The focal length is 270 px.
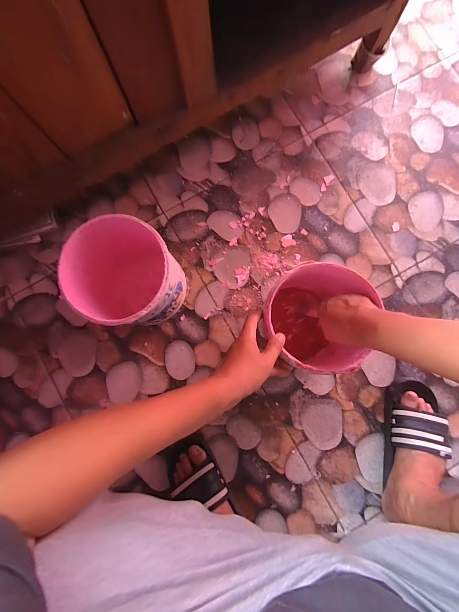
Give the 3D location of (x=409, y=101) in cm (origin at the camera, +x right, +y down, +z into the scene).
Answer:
(44.9, -50.8, 66.2)

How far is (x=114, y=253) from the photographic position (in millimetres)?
527

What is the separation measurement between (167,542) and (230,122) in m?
0.789

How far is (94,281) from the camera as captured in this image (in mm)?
503

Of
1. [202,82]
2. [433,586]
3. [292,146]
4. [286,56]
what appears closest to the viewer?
[433,586]

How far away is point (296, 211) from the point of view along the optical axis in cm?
62.9

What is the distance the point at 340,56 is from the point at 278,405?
34.45 inches

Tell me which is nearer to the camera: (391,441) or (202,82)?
(202,82)

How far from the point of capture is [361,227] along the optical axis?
24.48 inches

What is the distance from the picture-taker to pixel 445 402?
58.7 centimetres

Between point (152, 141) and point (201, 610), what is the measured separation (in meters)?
0.679

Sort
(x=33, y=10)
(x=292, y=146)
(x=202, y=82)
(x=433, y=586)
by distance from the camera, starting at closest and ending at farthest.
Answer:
(x=433, y=586) < (x=33, y=10) < (x=202, y=82) < (x=292, y=146)

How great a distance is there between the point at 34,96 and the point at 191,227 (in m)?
0.333

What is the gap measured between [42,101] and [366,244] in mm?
648

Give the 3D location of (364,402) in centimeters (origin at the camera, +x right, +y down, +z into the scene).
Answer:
(29.6, 21.0, 58.3)

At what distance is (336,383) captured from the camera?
58.6 centimetres

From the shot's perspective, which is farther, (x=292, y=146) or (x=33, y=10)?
(x=292, y=146)

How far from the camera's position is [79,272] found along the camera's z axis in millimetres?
467

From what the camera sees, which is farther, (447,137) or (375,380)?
(447,137)

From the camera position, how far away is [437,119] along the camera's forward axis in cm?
65.3

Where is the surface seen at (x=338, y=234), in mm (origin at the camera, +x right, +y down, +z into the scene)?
(256, -166, 622)

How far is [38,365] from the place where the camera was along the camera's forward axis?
61.3 centimetres

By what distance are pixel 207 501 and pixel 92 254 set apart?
51.0 cm
